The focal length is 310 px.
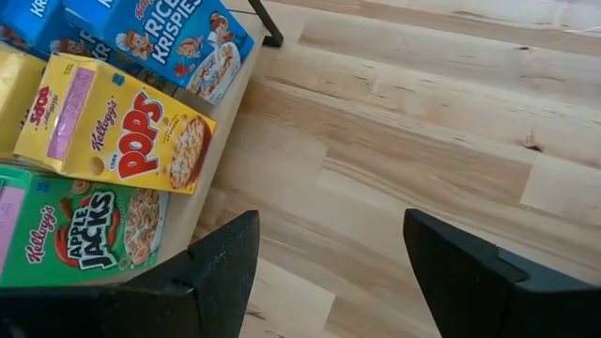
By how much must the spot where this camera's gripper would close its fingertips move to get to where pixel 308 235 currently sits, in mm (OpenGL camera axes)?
(-8, -45, -184)

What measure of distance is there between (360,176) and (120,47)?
0.21 m

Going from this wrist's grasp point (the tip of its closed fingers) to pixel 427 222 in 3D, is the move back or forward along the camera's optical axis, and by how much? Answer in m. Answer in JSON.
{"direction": "back", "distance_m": 0.019}

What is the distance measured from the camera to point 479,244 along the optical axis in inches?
2.99

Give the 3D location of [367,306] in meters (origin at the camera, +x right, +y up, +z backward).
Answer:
(0.054, -0.121, -0.267)

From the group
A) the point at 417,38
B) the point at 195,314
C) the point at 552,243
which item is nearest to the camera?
the point at 195,314

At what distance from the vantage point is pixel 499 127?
0.26 m

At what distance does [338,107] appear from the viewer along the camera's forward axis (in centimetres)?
30.6

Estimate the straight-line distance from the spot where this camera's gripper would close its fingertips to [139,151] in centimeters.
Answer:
17.3

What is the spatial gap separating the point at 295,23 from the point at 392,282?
28.4 cm

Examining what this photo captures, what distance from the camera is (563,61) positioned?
25.5 cm

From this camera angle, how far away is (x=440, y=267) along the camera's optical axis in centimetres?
8.1

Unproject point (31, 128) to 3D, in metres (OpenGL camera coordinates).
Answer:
(-0.163, 0.024, -0.179)

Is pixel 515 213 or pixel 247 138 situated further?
pixel 247 138

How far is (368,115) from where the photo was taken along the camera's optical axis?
29.6cm

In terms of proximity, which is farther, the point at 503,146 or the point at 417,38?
the point at 417,38

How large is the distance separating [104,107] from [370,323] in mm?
261

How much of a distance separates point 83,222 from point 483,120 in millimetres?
325

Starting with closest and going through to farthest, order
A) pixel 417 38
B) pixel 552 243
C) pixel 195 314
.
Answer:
pixel 195 314 < pixel 552 243 < pixel 417 38

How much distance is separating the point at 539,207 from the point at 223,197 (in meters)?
0.29

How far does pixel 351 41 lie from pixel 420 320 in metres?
0.27

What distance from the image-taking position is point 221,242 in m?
0.08

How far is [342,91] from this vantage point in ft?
1.01

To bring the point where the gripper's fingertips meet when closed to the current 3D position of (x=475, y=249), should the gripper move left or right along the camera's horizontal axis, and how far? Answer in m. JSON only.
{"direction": "right", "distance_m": 0.030}

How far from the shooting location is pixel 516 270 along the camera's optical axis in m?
0.06

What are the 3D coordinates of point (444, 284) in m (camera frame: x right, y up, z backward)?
(0.036, -0.030, -0.080)

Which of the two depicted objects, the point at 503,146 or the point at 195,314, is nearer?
the point at 195,314
